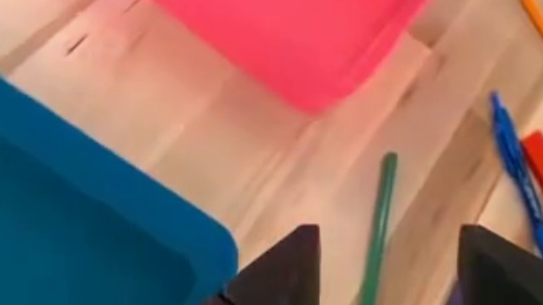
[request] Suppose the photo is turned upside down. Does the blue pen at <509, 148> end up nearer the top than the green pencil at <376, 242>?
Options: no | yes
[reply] no
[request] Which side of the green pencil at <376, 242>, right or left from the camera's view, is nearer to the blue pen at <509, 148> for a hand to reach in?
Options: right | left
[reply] right
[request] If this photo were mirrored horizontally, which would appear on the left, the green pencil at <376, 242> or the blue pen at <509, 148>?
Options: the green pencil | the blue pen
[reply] the blue pen
